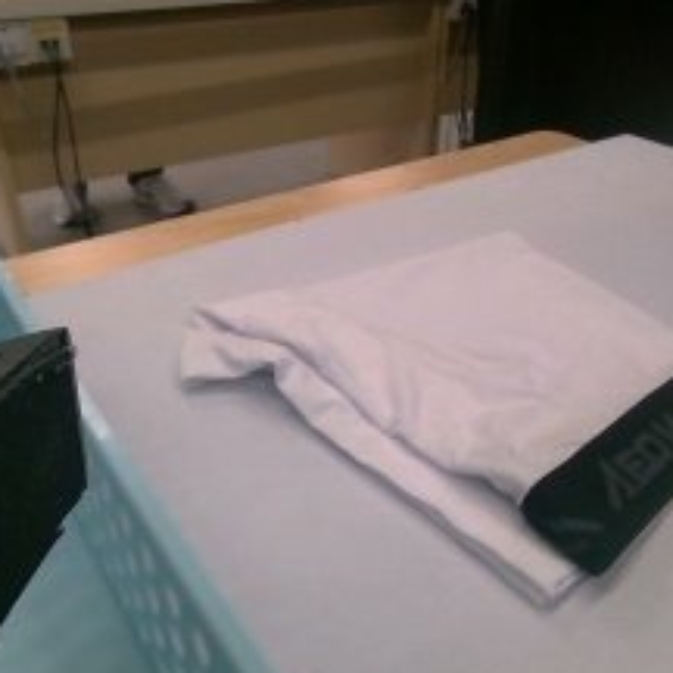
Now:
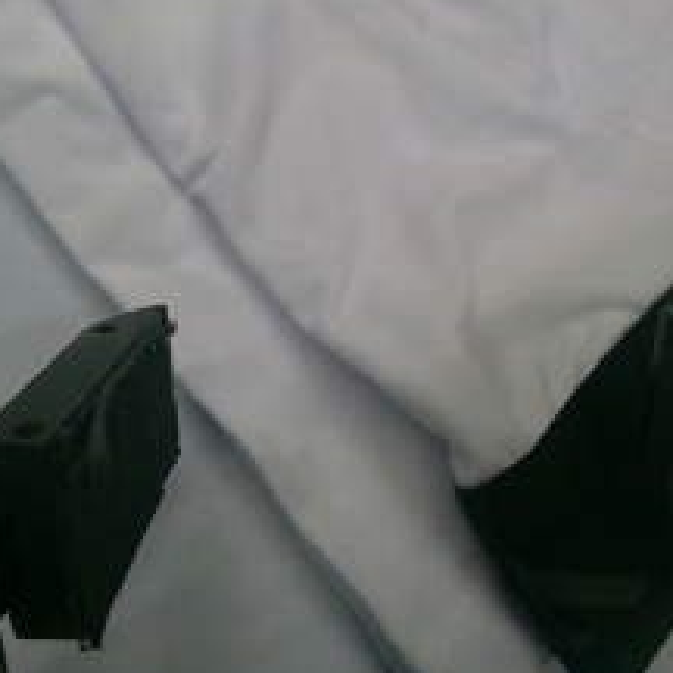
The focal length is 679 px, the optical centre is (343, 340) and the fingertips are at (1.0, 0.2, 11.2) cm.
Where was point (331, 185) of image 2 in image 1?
[447, 423]
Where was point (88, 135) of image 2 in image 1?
[347, 418]
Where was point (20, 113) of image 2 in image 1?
[322, 413]
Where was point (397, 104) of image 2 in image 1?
[467, 395]
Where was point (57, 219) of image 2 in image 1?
[342, 445]
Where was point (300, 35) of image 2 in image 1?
[423, 377]
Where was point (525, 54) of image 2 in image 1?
[517, 372]
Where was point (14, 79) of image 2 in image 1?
[319, 401]
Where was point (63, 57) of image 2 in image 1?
[334, 394]
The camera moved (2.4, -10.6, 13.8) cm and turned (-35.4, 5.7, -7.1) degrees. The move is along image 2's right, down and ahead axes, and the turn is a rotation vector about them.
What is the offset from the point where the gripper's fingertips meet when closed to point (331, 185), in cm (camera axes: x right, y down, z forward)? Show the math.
Match in image 1: (447, 423)
Lens distortion: small
Without the rotation = (447, 423) rotated by (35.4, -5.7, 7.1) degrees = (402, -15)
Parallax in y = -15 − 185 = -200 px
Pixels from centre = -15 − 340 = -355 px
Depth = (focal length × move down − pixels from centre × move ahead) ÷ parallax = (679 × (-10.6) − (-355) × 13.8) ÷ (-200) = (-7197.4 − (-4899)) ÷ (-200) = -2298.4 ÷ (-200) = 11.5 cm
Right of the camera = (x − centre x) × depth ÷ focal length = (331 − 343) × 11.5 ÷ 679 = -0.2 cm
Down from the camera = (y − centre y) × depth ÷ focal length = (185 − 340) × 11.5 ÷ 679 = -2.6 cm
Offset = (right, down, depth) − fingertips = (-0.2, -2.6, 11.5) − (1.0, 0.2, 11.2) = (-1.2, -2.8, 0.3) cm
Between the fingers? no
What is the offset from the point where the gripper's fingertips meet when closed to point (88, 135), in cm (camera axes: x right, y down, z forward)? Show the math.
Match in image 1: (347, 418)
Lens distortion: small
Without the rotation = (347, 418) rotated by (35.4, -5.7, 7.1) degrees = (291, -39)
Parallax in x = 291 − 88 = 203 px
Pixels from centre = 291 − 343 = -52 px
Depth = (focal length × move right − pixels from centre × move ahead) ÷ parallax = (679 × 2.4 − (-52) × 13.8) ÷ 203 = (1629.6 − (-717.6)) ÷ 203 = 2347.2 ÷ 203 = 11.6 cm
Right of the camera = (x − centre x) × depth ÷ focal length = (88 − 343) × 11.6 ÷ 679 = -4.4 cm
Down from the camera = (y − centre y) × depth ÷ focal length = (135 − 340) × 11.6 ÷ 679 = -3.5 cm
Offset = (right, down, depth) − fingertips = (-4.4, -3.5, 11.6) − (1.0, 0.2, 11.2) = (-5.4, -3.7, 0.4) cm
Between the fingers? no
